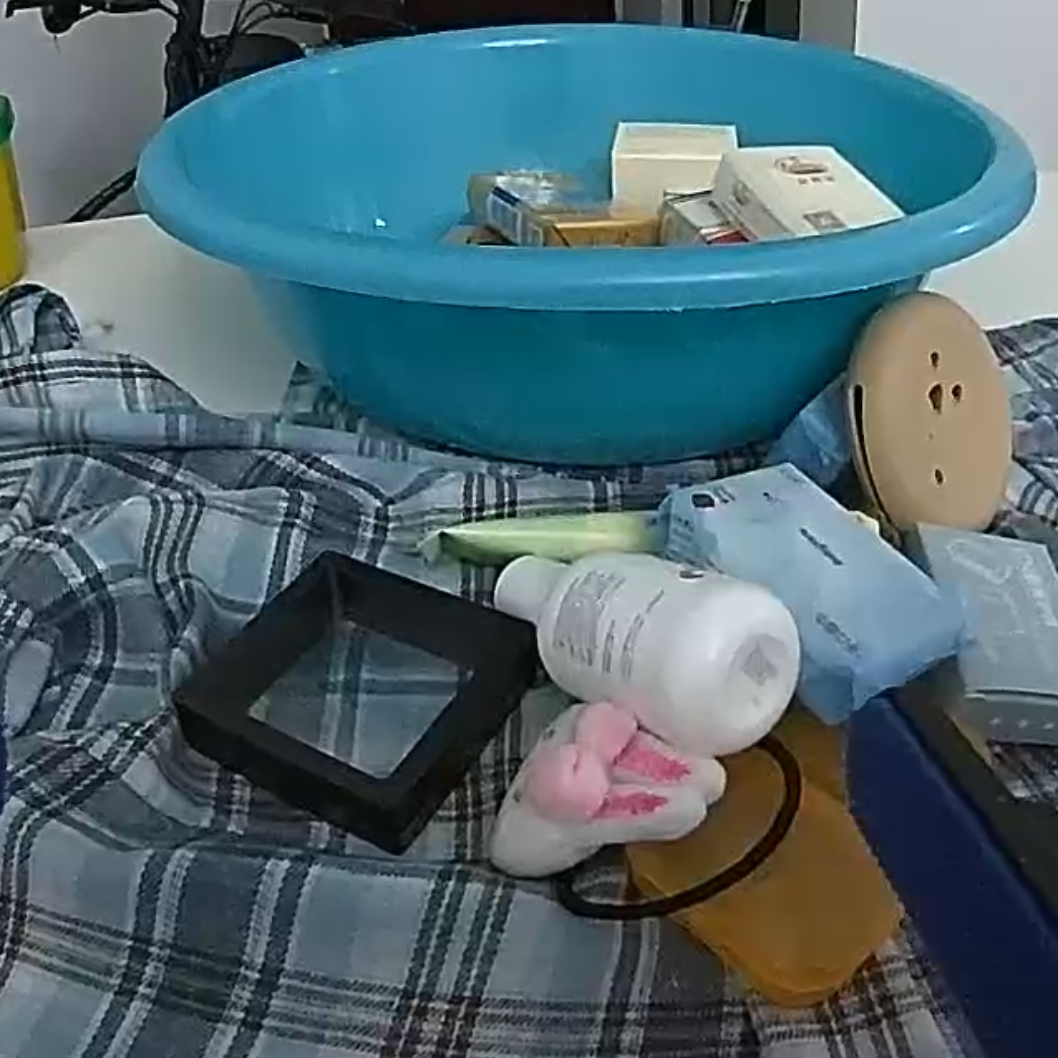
Prompt: Which way should the gripper drift, right or left, to bump into the white cylindrical bottle near (690, 650)?
Response: right

Prompt: In normalised coordinates running from -1 at the left edge to +1 at the right edge, is the round blue plastic basin near (322, 171)'s horizontal coordinate positive or negative?
Response: negative

